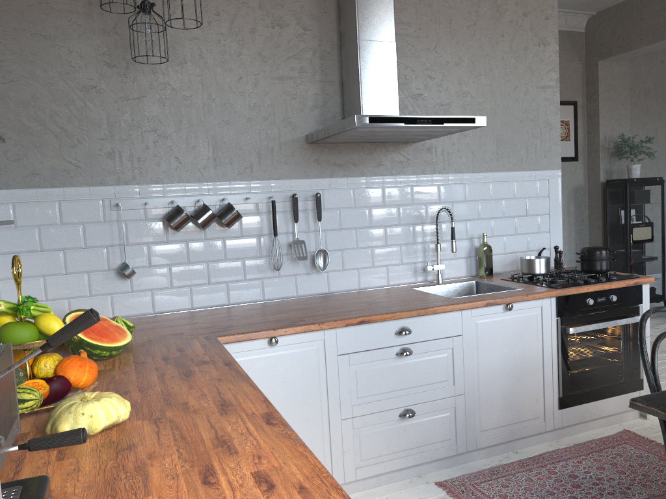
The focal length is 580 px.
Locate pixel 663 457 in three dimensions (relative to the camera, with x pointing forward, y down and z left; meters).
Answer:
(2.91, 1.05, -1.54)

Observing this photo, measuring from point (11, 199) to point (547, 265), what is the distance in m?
2.85

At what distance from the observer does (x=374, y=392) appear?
8.82 ft

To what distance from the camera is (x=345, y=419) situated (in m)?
2.64

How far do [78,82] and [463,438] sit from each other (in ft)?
8.47

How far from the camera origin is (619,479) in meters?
2.71

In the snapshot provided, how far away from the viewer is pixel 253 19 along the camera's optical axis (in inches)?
122

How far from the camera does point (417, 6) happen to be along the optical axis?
11.4ft

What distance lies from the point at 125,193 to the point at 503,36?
2530 mm

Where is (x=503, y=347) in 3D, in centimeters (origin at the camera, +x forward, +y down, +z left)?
(296, 51, -75)

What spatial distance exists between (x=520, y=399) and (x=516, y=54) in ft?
7.24

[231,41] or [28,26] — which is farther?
[231,41]

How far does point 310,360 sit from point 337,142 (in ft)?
4.31

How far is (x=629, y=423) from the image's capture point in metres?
3.37

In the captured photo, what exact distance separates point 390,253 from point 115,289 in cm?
153

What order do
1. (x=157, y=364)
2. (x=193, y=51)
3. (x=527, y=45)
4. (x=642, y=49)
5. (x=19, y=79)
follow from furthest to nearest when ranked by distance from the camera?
(x=642, y=49)
(x=527, y=45)
(x=193, y=51)
(x=19, y=79)
(x=157, y=364)

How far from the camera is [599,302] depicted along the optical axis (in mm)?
3182

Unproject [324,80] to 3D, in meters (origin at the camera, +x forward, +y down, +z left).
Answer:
(3.28, -0.96, 0.19)

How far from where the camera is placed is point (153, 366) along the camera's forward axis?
1959mm

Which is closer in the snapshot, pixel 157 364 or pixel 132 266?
pixel 157 364

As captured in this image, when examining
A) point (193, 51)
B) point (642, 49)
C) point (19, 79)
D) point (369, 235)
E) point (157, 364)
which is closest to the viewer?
point (157, 364)

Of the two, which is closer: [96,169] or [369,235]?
[96,169]

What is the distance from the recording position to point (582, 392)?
3168 millimetres
